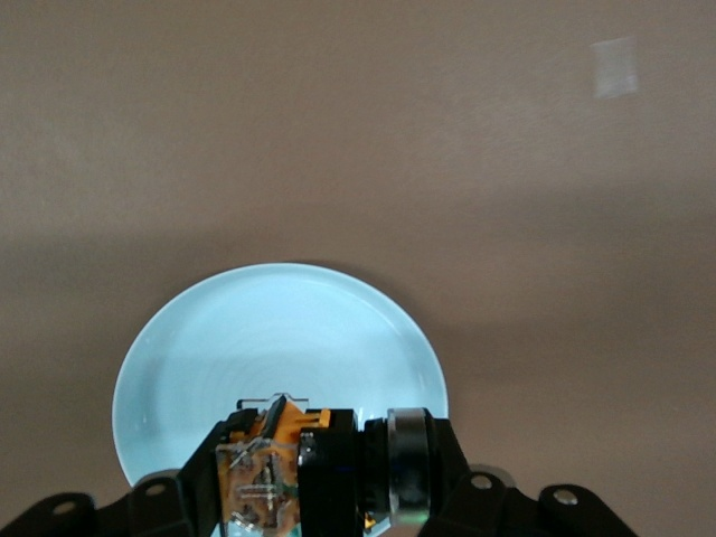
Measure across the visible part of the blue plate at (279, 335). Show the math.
Actual size ≈ 16.6 cm
Opposite edges: (115, 392), (417, 326)
Size in pixels = √((417 − 115)² + (392 − 326)²) = 309 px
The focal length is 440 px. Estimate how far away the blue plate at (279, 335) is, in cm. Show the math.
Distance from the camera = focal length × actual size / size in pixels = 440 × 16.6 / 309 = 23.6 cm
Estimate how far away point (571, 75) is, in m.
0.237
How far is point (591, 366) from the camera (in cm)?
27.1
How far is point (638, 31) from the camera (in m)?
0.235
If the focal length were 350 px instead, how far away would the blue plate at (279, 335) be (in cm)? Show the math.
Distance from the camera = focal length × actual size / size in pixels = 350 × 16.6 / 309 = 18.8 cm
